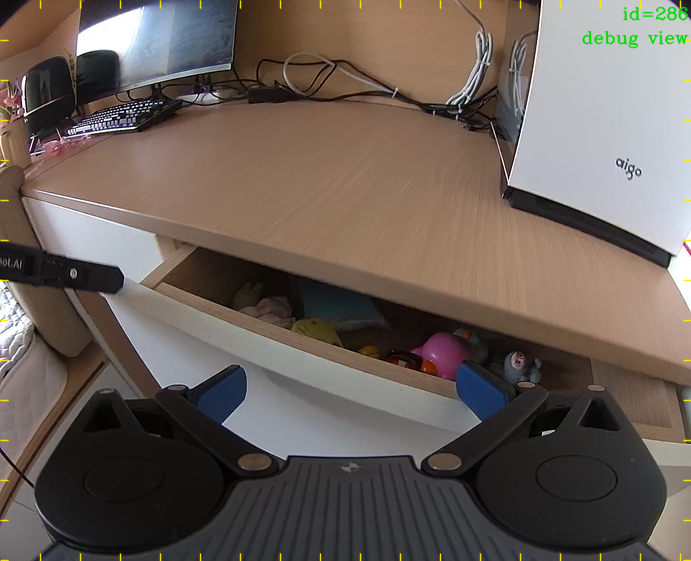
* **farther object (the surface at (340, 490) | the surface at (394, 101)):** surface at (394, 101)
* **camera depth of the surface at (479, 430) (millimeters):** 67
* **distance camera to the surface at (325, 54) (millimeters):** 522
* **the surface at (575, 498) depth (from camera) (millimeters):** 38
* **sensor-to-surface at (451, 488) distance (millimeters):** 48
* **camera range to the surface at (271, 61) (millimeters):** 541
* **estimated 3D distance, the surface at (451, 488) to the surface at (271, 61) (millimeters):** 746
